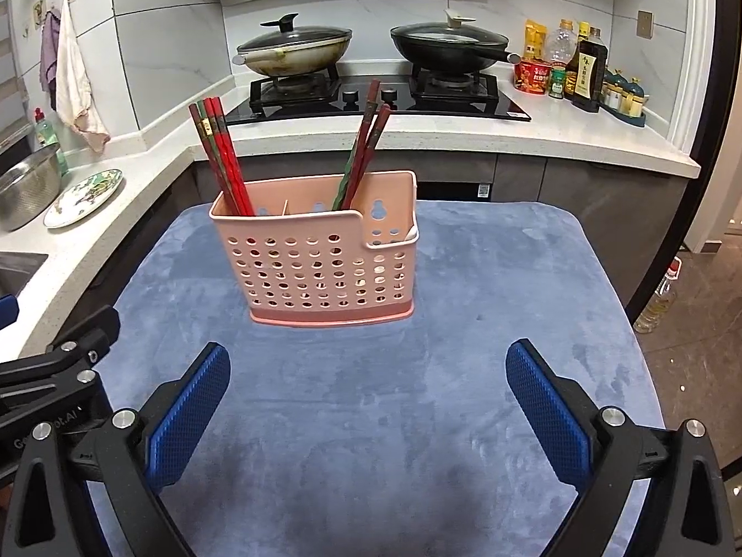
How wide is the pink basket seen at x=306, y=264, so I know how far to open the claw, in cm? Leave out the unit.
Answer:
17.8
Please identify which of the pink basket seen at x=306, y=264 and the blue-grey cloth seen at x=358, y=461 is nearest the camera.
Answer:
blue-grey cloth
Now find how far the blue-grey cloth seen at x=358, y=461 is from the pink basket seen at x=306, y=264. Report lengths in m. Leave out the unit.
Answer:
0.182
